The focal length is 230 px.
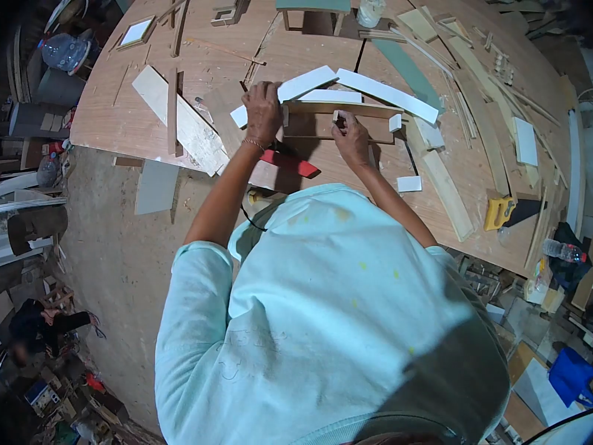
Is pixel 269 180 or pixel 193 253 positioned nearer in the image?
pixel 193 253

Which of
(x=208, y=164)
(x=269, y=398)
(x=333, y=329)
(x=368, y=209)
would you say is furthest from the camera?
(x=208, y=164)

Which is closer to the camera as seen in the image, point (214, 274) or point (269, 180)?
point (214, 274)

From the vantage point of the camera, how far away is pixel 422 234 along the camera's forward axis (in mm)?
343

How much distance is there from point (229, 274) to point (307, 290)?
12.1 cm

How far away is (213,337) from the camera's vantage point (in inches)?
7.46

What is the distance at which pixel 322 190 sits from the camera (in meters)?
0.465

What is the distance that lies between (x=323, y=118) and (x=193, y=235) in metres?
0.365

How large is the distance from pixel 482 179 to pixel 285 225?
0.601 metres

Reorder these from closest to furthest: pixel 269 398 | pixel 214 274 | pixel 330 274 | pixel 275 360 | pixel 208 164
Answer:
pixel 269 398 → pixel 275 360 → pixel 330 274 → pixel 214 274 → pixel 208 164

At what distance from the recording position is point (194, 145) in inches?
19.52

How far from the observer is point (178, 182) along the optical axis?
1306 mm

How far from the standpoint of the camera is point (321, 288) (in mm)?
216

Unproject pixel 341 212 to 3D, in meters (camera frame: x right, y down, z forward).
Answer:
(0.062, -0.015, 0.314)

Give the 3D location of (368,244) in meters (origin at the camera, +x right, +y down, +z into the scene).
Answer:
(0.084, 0.026, 0.259)

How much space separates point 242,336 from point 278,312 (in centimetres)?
4.6

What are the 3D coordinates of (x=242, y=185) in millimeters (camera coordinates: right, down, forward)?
(-91, -62, 374)

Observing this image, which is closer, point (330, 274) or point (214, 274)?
point (330, 274)

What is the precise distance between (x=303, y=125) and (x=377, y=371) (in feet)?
1.565

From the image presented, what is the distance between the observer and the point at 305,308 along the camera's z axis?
0.664 feet

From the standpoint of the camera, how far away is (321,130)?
480 millimetres

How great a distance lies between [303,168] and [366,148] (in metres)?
0.143

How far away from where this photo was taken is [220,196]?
34.6 cm
